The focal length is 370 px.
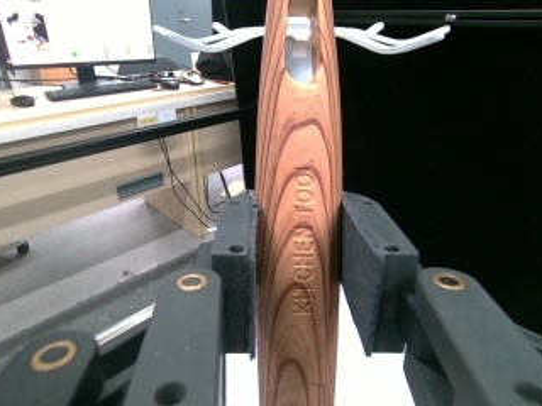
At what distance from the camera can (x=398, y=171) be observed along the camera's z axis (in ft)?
3.768

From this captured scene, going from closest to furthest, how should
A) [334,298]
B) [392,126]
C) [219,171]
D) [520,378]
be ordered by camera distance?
[520,378]
[334,298]
[392,126]
[219,171]

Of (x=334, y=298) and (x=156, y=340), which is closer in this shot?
(x=156, y=340)

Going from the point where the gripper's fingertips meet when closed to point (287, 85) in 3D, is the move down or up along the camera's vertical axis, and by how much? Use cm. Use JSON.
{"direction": "up", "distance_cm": 3.8}

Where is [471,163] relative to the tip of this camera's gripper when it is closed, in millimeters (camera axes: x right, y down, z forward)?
(528, -114, 878)

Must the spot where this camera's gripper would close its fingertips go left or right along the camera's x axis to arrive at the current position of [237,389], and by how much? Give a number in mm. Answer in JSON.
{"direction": "left", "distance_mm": 46}

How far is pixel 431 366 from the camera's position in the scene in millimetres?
69

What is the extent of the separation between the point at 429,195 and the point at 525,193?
240 millimetres

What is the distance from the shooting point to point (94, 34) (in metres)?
1.516

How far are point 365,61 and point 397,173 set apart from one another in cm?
35.2

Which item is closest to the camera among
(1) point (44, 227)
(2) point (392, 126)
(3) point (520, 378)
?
(3) point (520, 378)

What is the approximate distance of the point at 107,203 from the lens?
1474 mm

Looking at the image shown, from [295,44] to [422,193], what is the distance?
111.8 centimetres

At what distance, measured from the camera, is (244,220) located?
0.298ft

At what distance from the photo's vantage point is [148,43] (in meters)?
1.678

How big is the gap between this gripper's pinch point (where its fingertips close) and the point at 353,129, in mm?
1157

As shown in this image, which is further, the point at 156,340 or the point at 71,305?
the point at 71,305

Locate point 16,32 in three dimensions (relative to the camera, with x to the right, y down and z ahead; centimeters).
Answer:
(-96.2, -64.3, 134.6)

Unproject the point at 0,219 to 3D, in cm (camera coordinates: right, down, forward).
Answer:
(-93.9, 5.6, 123.9)

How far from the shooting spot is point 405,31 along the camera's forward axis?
99.5 centimetres

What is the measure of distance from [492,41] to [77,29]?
1480 millimetres

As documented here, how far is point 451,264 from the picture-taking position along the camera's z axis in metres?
1.126

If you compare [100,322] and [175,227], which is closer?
[100,322]

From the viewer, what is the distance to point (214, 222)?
1878mm

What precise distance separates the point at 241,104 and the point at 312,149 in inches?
50.54

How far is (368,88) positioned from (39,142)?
1083 millimetres

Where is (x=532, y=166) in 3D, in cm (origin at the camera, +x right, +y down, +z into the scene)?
(63.1, -8.8, 90.1)
